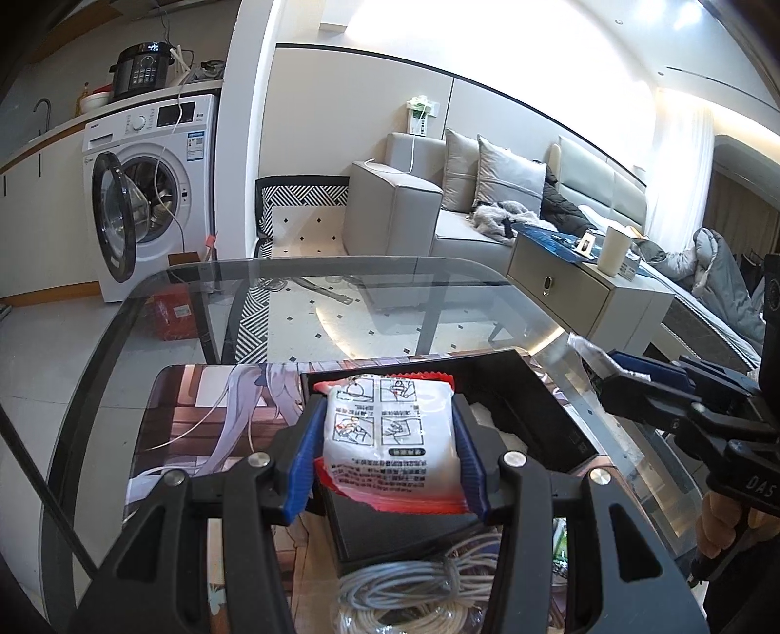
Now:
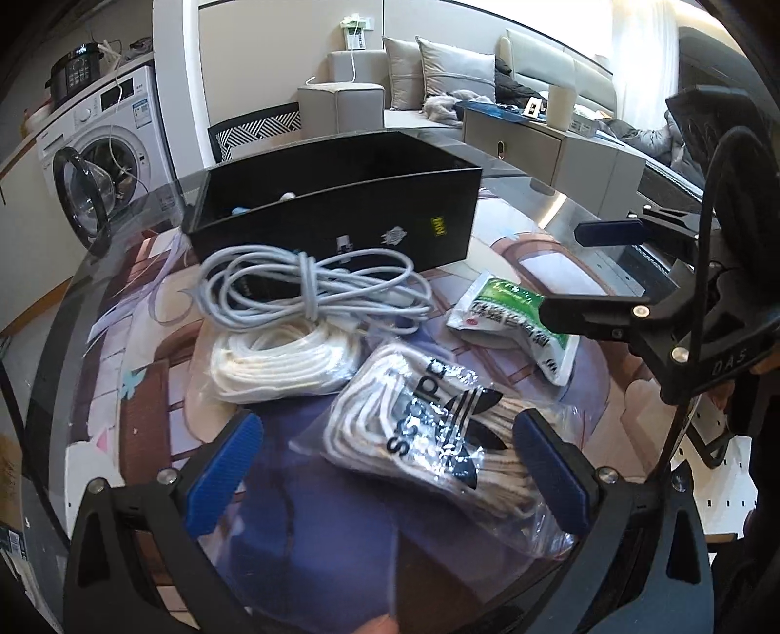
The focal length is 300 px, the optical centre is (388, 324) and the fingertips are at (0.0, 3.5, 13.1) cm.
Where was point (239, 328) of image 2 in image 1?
[370, 609]
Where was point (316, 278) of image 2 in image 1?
[460, 582]
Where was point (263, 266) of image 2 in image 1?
[412, 579]
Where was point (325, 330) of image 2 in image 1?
[448, 604]
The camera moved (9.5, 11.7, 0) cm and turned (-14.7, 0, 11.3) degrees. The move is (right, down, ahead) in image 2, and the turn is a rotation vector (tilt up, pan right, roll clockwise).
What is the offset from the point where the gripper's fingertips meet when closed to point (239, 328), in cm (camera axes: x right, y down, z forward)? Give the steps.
Match in image 1: (370, 609)
Lens distortion: too large to triangulate
Depth ≈ 13.9 cm
Right of the camera ≈ -7.5 cm
Down from the camera ≈ 0.2 cm
Offset = (right, down, depth) − fingertips = (-7.5, 0.2, 13.9) − (0.0, 3.5, 13.1) = (-7.5, -3.3, 0.8) cm
Between the fingers? no
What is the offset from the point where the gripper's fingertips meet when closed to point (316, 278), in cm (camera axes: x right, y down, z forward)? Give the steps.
Match in image 1: (460, 582)
Lens distortion: too large to triangulate
Depth ≈ 13.8 cm
Right of the camera = (x − centre x) × depth ÷ focal length = (316 − 388) × 13.8 ÷ 300 = -3.3 cm
Down from the camera = (y − centre y) × depth ÷ focal length = (278 − 324) × 13.8 ÷ 300 = -2.1 cm
Offset = (right, down, depth) − fingertips = (-3.3, -2.1, 13.8) − (0.0, 3.5, 13.1) = (-3.3, -5.6, 0.7) cm
Between the fingers? no
